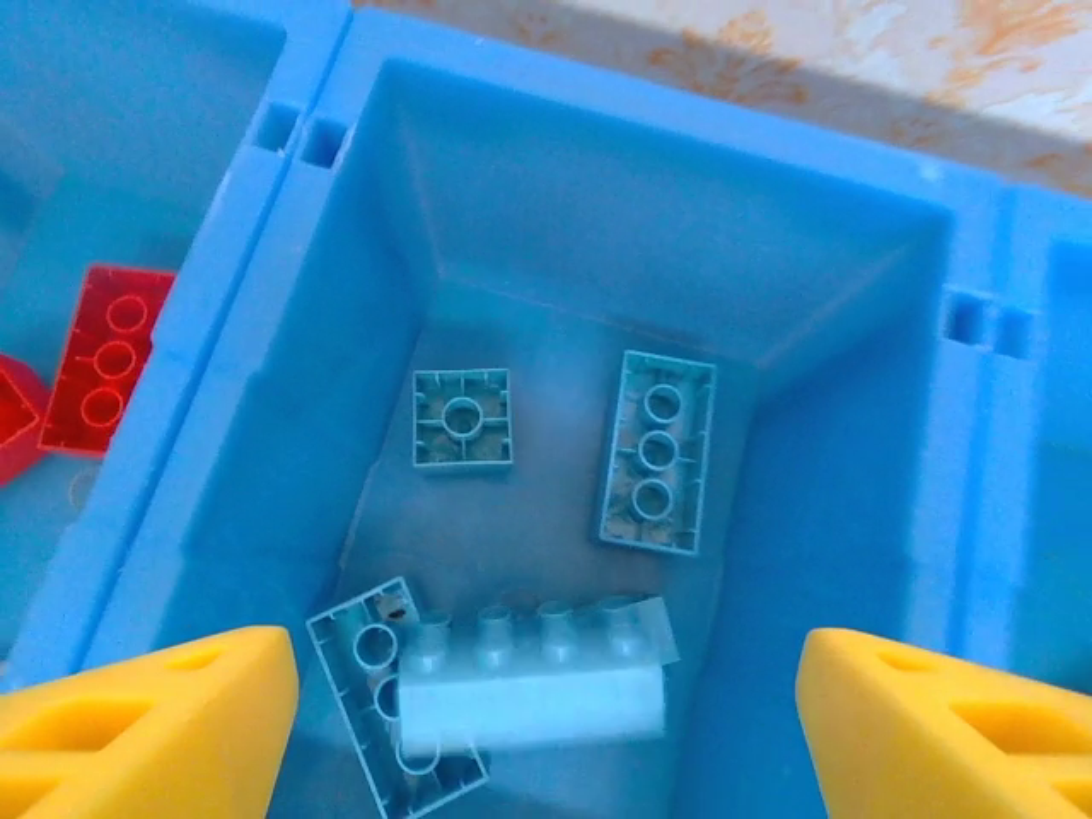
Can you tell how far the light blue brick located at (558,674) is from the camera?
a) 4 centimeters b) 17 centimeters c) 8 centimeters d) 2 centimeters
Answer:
b)
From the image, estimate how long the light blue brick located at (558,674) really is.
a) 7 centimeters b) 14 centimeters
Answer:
a)
